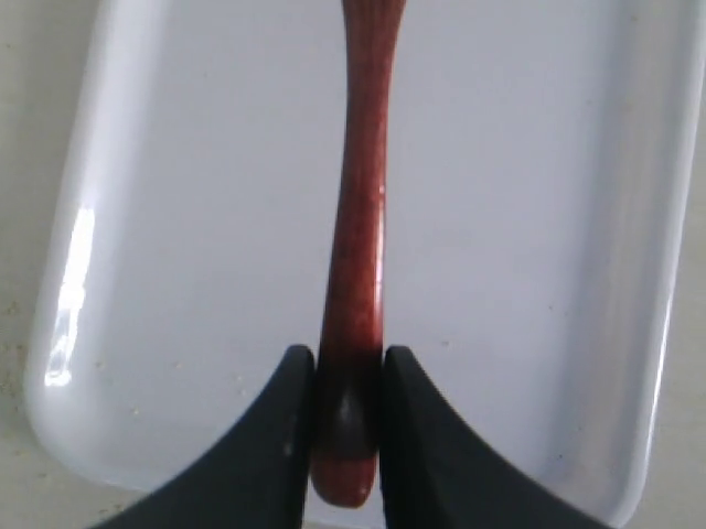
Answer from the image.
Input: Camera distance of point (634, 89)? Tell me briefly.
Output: 180 millimeters, roughly.
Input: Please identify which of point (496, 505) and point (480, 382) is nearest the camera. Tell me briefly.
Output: Point (496, 505), I think.
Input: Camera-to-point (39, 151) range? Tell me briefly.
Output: Maybe 191 millimeters.
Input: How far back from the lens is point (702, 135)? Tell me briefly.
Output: The camera is 182 millimeters from point (702, 135).
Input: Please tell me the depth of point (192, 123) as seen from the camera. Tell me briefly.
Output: 188 millimeters or so.
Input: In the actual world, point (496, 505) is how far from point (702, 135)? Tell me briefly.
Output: That's roughly 168 millimeters.
